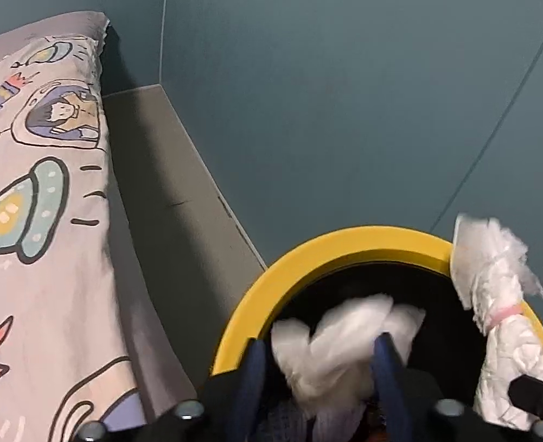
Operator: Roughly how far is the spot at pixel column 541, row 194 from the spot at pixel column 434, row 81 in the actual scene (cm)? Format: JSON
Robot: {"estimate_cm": 16.6}
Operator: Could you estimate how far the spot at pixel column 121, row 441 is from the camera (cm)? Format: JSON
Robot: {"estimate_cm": 6.8}
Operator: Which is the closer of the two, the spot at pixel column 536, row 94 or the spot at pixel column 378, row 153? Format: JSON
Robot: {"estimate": "spot at pixel column 536, row 94"}
